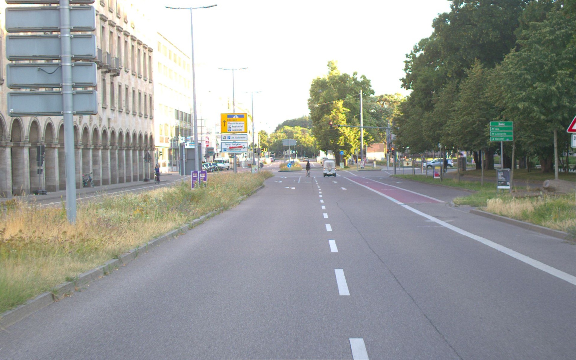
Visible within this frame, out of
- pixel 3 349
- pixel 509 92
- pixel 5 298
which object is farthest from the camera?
pixel 509 92

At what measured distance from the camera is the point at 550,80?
4280cm

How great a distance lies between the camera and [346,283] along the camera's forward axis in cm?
1349

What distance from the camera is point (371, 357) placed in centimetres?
830

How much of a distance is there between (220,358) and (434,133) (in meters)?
71.6

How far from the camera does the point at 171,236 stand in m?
20.1

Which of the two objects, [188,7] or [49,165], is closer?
[188,7]

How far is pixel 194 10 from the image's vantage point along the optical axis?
4564 centimetres

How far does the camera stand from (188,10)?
150 feet

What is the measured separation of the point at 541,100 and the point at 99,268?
103ft

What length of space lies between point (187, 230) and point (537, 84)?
81.3ft

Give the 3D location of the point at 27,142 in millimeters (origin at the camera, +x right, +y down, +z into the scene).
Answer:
(-15164, -1961, 60369)

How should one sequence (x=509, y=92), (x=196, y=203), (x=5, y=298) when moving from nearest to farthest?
(x=5, y=298), (x=196, y=203), (x=509, y=92)

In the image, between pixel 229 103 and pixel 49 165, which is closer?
pixel 49 165

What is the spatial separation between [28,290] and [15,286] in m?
0.63

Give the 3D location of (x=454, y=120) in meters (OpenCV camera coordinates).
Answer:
(11.67, -3.84, 71.15)

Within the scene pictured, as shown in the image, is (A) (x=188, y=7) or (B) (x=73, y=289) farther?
(A) (x=188, y=7)

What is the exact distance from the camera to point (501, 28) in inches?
2808

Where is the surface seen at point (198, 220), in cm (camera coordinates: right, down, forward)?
(-211, 105, 2468)

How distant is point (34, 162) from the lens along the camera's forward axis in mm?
60480

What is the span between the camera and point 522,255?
59.2 ft

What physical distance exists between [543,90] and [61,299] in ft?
110

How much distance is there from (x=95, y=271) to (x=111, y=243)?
2.42 meters
